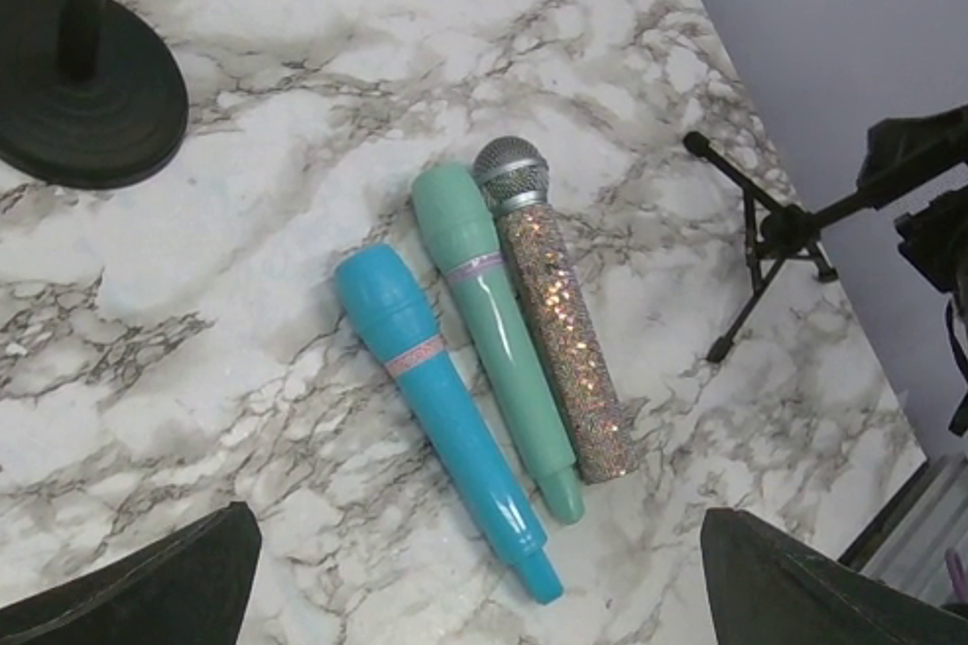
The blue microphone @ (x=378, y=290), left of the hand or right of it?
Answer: Should be left.
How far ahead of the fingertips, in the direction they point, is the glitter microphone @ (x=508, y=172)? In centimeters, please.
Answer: 35.7 cm along the approach axis.
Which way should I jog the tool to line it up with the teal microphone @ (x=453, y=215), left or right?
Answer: I'm going with left.
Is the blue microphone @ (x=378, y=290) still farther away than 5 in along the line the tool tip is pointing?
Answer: Yes
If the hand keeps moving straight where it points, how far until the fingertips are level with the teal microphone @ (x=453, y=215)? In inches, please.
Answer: Looks like 12.5 in.
